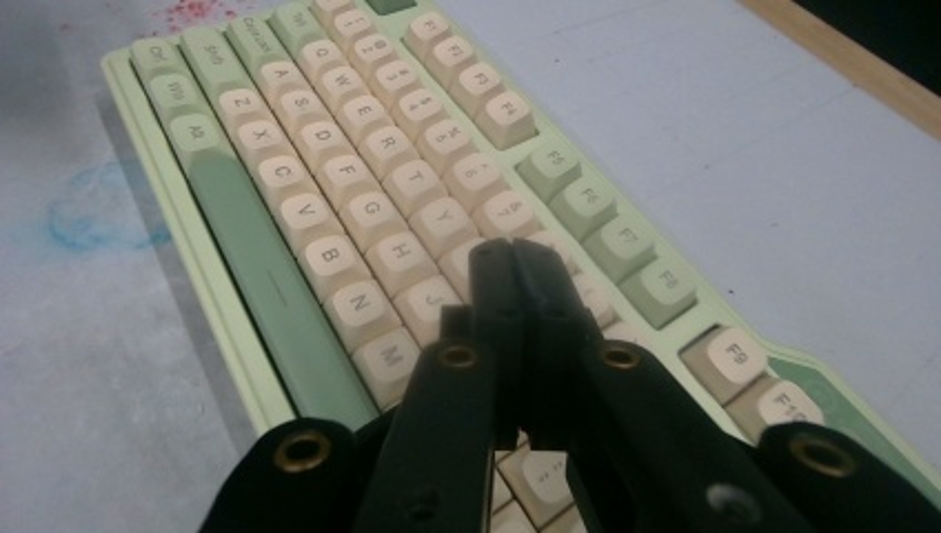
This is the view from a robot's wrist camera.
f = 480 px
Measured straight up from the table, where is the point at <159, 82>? 29 mm
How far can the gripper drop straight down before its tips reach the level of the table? 59 mm
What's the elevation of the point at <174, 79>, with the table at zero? 29 mm
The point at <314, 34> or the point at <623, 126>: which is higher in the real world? the point at <314, 34>
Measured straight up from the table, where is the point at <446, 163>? 32 mm
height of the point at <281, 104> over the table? 30 mm
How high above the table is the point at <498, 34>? 0 mm
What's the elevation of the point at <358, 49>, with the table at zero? 34 mm
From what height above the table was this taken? 156 mm
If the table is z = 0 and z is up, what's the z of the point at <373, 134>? 31 mm
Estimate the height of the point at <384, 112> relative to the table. 32 mm
